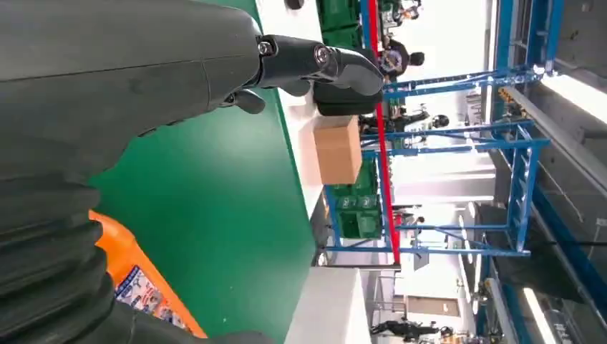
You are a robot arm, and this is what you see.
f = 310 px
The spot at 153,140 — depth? I'd say 15.3 inches.
